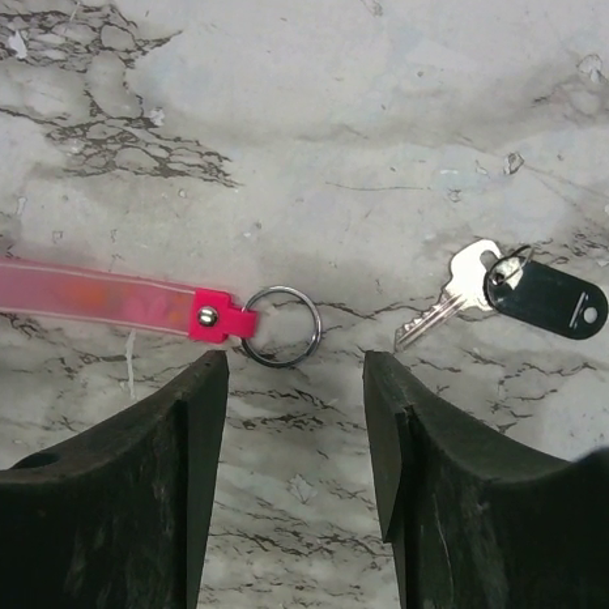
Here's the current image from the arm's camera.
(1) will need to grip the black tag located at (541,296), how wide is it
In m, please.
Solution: 0.022 meters
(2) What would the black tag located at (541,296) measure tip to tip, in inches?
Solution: 1.9 inches
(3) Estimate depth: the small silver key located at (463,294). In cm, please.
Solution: 19.1 centimeters
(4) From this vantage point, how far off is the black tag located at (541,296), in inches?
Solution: 7.5 inches
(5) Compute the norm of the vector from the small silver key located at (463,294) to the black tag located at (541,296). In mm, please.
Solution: 29 millimeters
